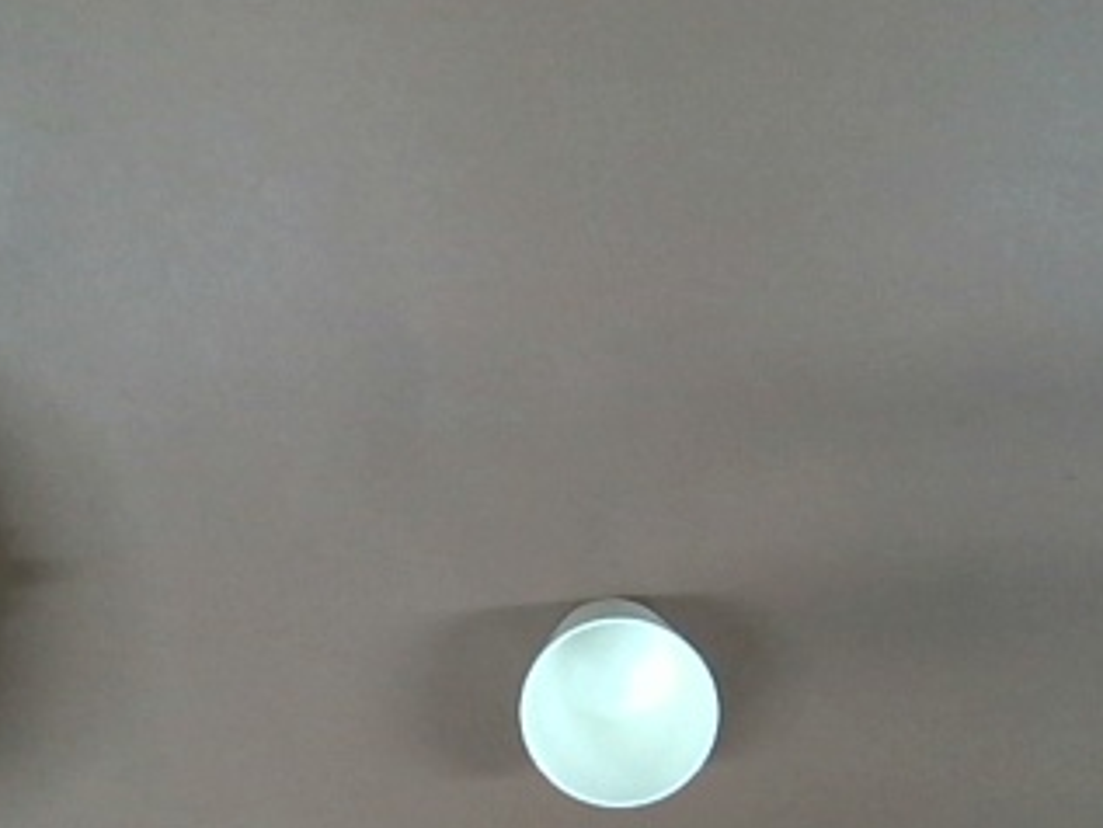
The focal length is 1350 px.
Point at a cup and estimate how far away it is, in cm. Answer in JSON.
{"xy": [617, 697], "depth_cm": 51.8}
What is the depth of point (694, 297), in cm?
58.0
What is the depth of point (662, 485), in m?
0.594
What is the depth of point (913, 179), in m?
0.569
